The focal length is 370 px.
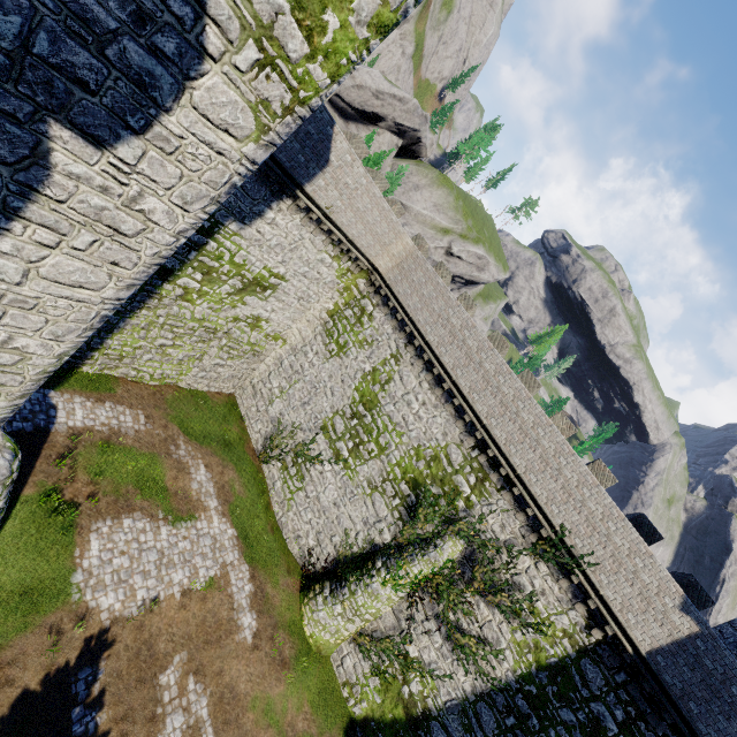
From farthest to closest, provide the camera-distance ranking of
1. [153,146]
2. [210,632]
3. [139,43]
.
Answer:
[210,632] → [153,146] → [139,43]

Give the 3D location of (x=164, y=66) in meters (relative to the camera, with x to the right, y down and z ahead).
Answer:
(-2.50, -3.69, 4.50)

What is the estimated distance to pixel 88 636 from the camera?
1209 cm

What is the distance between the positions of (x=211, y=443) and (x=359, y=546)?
398 inches

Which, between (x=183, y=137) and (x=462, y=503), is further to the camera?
(x=462, y=503)

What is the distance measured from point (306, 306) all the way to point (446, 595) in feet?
57.4

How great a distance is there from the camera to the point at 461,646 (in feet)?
55.0

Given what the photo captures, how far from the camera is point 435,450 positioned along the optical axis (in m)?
19.3

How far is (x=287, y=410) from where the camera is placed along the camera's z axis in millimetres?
23906

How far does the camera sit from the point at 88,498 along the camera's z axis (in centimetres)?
1438

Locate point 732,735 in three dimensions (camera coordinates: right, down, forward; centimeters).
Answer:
(1253, 1260, 1266)

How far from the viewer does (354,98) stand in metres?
50.7

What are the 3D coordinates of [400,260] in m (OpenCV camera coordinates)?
(1.89, -6.41, 21.94)

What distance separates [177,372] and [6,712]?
47.0 feet

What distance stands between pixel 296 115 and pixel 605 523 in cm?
1787

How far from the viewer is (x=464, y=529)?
57.9 feet

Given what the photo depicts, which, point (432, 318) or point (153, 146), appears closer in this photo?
point (153, 146)

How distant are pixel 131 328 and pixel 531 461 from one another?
64.4 ft

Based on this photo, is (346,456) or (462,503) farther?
(346,456)

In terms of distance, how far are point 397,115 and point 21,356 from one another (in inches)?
2317

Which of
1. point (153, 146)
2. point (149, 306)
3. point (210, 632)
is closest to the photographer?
point (153, 146)

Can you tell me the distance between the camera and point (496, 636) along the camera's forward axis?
54.4 feet

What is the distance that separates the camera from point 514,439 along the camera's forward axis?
57.1 feet
